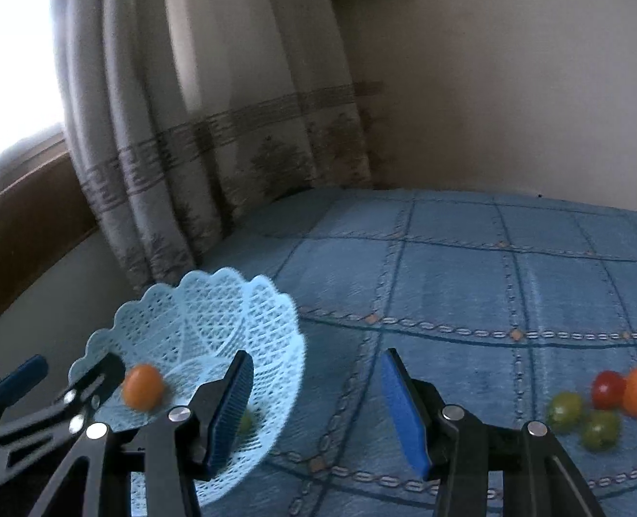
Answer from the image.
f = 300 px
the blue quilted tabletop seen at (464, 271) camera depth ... 27.4cm
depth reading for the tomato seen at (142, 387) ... 19.3cm
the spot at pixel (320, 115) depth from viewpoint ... 62.7cm
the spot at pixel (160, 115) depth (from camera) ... 28.6cm
